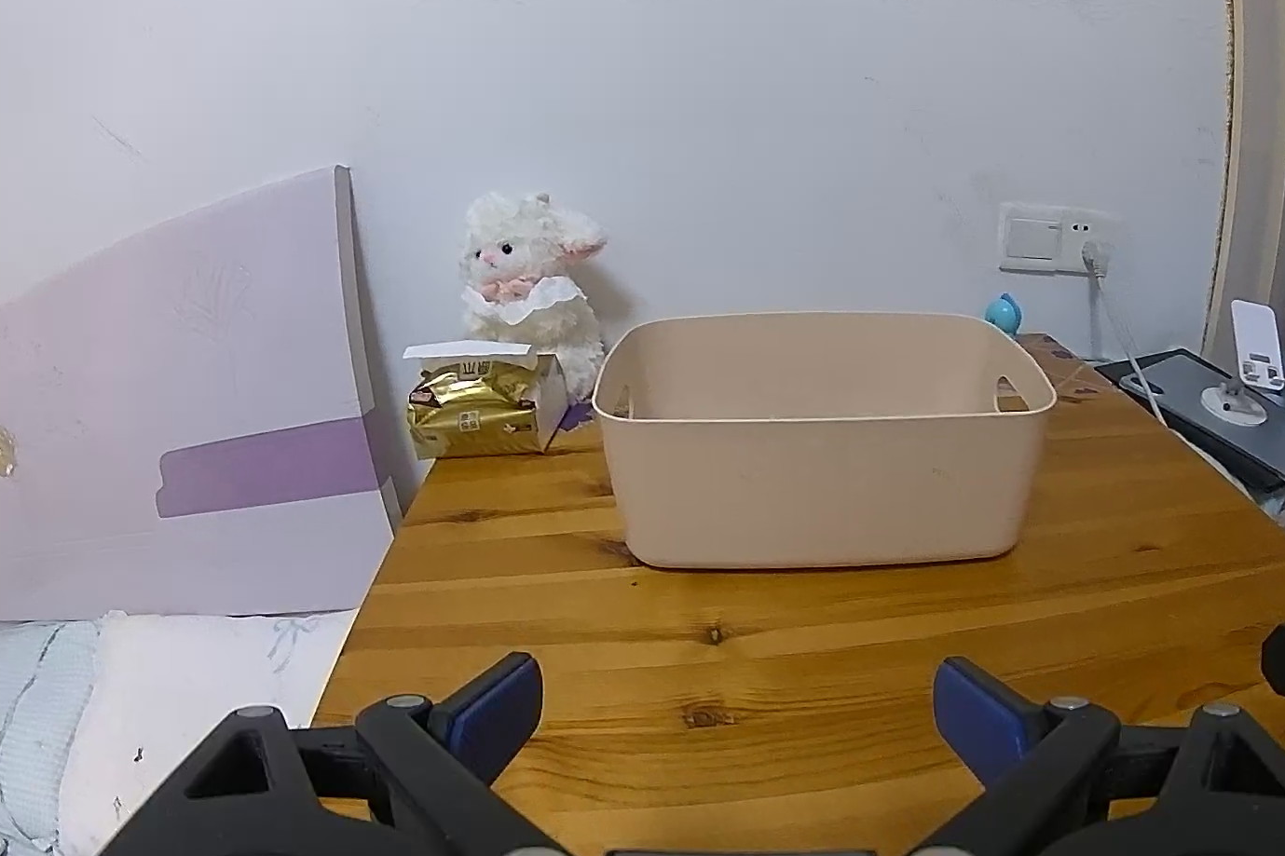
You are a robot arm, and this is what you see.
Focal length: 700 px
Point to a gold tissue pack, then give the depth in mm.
(x=479, y=410), 614 mm
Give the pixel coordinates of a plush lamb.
(x=529, y=281)
